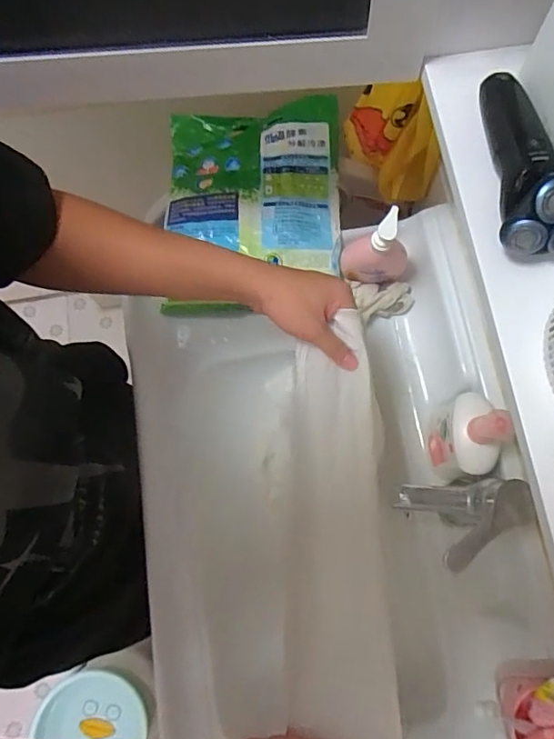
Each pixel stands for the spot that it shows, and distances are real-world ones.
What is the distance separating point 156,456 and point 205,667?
11.48 inches

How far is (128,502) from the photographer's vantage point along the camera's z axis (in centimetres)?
65.1

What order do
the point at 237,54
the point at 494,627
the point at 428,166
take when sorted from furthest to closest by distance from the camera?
1. the point at 428,166
2. the point at 494,627
3. the point at 237,54

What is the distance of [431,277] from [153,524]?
0.541 m

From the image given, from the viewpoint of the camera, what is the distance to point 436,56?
42.5cm

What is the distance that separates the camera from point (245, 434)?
2.635ft

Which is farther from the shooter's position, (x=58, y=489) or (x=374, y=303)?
(x=374, y=303)

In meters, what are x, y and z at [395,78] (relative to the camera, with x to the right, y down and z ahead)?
(0.103, -0.253, 0.438)

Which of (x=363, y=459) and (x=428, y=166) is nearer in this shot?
(x=363, y=459)

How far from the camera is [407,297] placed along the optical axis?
724 mm

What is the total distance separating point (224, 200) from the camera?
728 millimetres

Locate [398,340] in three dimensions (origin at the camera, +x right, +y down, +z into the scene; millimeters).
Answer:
(178, -43, 744)

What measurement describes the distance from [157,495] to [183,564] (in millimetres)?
106

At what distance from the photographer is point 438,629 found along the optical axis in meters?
0.680

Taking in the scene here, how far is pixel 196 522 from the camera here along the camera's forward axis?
79.4 cm

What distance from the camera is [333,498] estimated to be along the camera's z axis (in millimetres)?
500

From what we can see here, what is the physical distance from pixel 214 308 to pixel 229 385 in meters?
0.121

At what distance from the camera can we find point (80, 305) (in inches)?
61.81

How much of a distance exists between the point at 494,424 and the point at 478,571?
24.1 cm

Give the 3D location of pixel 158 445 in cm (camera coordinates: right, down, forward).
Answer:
(-17.5, 11.4, 80.3)

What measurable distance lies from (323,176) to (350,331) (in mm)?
309

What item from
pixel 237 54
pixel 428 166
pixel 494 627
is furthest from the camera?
pixel 428 166
